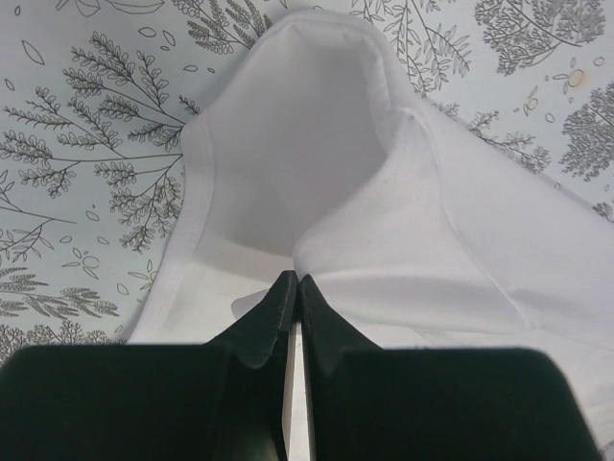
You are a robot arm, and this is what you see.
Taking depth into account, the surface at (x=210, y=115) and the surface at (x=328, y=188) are 7.1 centimeters apart.
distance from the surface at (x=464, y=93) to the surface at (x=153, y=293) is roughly 20.6 centimeters
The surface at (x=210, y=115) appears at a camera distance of 17.8 centimeters.
